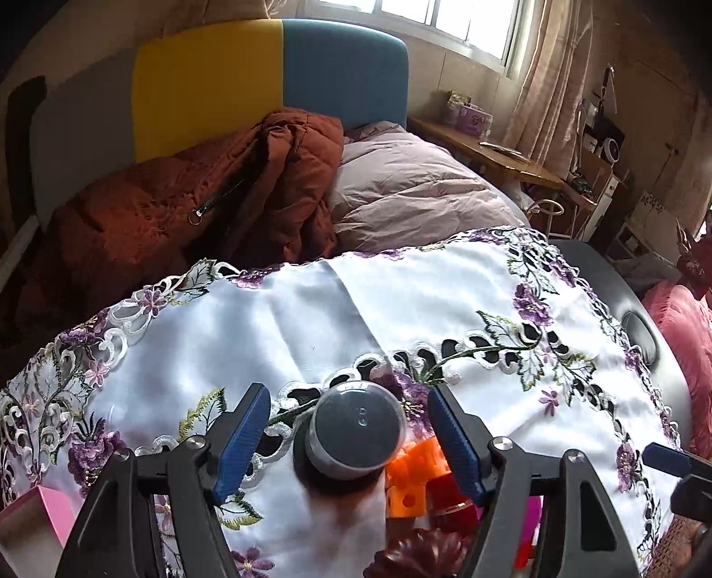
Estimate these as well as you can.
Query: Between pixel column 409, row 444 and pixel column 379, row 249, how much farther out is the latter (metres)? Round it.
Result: 0.25 meters
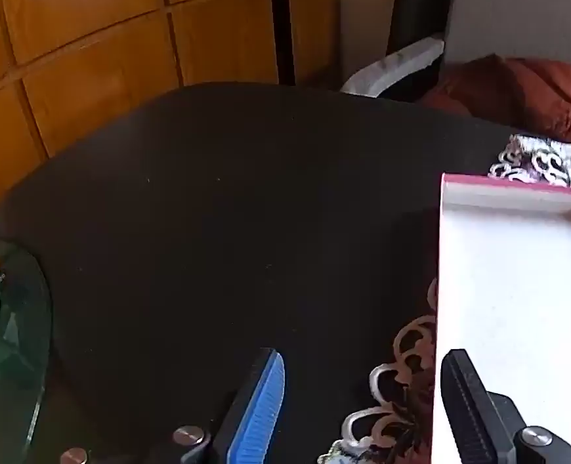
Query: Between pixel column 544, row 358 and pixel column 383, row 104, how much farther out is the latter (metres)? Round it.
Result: 0.37 meters
